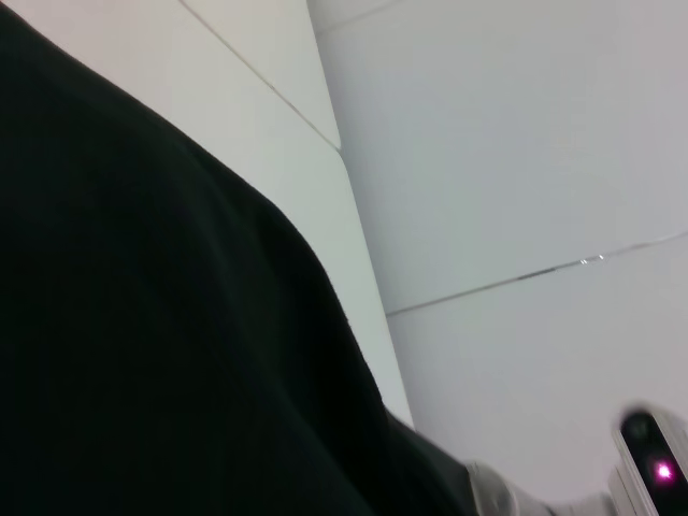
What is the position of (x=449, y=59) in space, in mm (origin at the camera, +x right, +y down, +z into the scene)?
(119, -212, 692)

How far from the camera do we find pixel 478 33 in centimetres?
68.3

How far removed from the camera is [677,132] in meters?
0.618

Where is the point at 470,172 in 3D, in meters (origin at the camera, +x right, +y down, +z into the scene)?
(0.138, -0.092, 0.681)

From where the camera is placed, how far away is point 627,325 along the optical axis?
2.065 feet

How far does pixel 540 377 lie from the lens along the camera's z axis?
2.143ft

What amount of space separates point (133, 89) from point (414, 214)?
417 millimetres

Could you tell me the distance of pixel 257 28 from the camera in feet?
1.814

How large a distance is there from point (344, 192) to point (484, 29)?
0.725 ft

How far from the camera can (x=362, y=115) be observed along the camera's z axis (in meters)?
0.721

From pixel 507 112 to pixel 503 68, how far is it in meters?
0.046

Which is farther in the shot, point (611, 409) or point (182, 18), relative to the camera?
point (611, 409)

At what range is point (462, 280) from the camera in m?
0.680

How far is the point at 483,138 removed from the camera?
678 mm

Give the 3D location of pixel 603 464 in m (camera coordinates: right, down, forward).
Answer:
(0.256, 0.196, 0.635)

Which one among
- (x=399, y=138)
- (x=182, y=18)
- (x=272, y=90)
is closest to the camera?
(x=182, y=18)

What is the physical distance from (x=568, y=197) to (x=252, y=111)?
1.109 feet

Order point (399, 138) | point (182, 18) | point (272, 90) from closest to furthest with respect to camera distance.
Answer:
point (182, 18) < point (272, 90) < point (399, 138)

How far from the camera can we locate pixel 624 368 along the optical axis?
630 millimetres

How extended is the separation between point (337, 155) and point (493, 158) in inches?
6.42

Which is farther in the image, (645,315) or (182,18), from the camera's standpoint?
(645,315)
